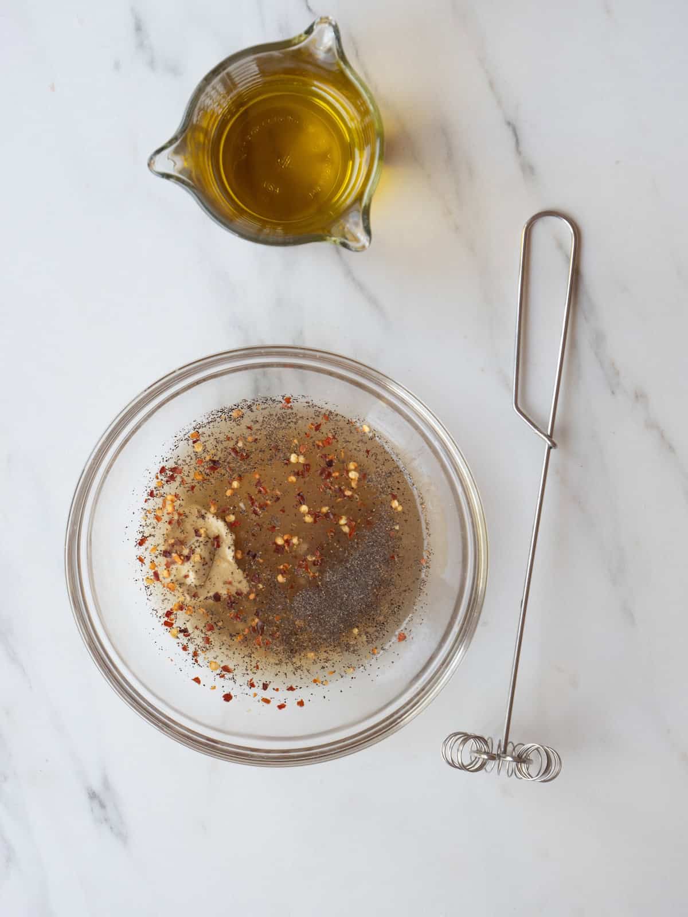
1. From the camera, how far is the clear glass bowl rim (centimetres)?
42.3 cm
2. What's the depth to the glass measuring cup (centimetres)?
38.5 cm
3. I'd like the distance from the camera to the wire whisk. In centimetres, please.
43.0 cm
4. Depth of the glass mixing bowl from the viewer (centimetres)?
42.3 cm
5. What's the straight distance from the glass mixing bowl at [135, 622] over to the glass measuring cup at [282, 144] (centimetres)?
22.7 cm
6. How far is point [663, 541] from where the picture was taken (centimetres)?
41.7 cm
